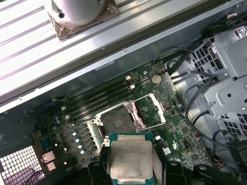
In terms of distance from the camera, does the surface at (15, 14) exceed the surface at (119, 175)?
Yes
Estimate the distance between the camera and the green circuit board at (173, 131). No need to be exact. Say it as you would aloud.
Thirty-two centimetres
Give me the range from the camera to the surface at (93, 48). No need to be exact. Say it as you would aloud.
Thirty-six centimetres
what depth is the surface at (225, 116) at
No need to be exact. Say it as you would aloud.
Thirty-one centimetres
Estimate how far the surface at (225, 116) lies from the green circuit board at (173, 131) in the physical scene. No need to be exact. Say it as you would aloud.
Eleven centimetres
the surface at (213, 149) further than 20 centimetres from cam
Yes
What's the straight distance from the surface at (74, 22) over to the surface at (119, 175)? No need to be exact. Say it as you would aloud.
Thirty-three centimetres
